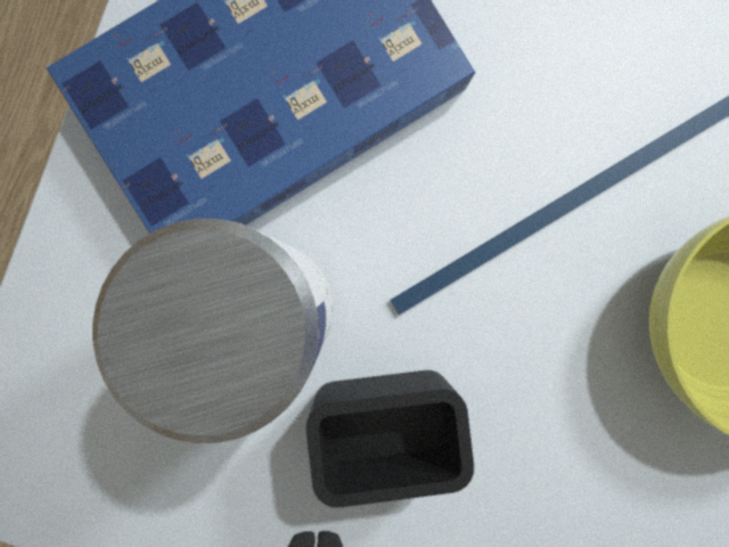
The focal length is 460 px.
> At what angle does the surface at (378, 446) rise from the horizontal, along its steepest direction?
0°
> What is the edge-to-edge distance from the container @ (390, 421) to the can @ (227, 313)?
0.016 m
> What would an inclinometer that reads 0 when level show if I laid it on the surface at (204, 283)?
0°
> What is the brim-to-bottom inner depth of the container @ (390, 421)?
0.039 m
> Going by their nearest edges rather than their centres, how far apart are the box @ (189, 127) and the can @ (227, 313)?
0.008 m
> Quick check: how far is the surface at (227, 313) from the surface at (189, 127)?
0.129 m
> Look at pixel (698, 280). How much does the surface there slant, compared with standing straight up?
90°
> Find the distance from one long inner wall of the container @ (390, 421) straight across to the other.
0.037 m
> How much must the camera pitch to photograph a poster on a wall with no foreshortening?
89°
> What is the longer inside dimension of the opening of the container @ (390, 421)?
0.064 m
